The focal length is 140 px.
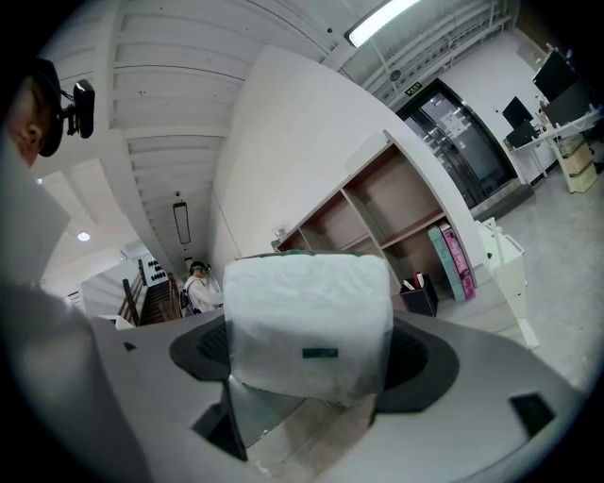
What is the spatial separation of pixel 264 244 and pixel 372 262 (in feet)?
4.289

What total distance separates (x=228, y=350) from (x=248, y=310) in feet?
0.101

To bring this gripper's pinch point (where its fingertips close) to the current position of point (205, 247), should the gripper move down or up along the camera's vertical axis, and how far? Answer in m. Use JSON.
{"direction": "down", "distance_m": 0.140}

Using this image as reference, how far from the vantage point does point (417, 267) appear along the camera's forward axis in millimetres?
509

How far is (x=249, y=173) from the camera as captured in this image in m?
1.186

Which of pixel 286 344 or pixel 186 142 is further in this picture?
pixel 186 142

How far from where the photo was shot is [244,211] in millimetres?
1415

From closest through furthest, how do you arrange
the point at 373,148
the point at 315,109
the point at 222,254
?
the point at 373,148
the point at 315,109
the point at 222,254

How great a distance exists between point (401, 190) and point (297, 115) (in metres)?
0.728

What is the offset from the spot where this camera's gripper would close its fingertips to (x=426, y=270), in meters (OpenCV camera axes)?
(0.514, 0.070, 0.379)

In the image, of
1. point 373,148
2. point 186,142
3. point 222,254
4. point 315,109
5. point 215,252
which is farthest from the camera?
point 215,252

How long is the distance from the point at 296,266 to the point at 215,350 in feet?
0.198

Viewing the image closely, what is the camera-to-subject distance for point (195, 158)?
1.494 m

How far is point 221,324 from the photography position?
0.061 meters

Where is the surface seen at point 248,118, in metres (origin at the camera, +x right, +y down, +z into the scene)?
(-0.507, -1.112, 1.010)

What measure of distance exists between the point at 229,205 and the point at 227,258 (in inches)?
41.71

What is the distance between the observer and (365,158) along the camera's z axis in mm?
523

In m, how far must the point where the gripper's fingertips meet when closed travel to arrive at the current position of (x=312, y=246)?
0.635

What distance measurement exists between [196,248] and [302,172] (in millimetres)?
4032

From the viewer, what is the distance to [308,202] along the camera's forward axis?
0.833 m

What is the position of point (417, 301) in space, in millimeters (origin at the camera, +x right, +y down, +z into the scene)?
(367, 197, 373)

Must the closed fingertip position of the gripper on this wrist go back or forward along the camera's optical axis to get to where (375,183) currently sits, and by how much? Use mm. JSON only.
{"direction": "forward", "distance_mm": 443}

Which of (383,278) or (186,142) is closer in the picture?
(383,278)

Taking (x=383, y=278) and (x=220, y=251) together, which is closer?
(x=383, y=278)

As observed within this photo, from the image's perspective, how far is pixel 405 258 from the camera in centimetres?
54.0

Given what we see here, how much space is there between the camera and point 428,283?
378mm

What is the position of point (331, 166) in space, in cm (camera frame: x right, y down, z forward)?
(13.6, -37.6, 66.6)
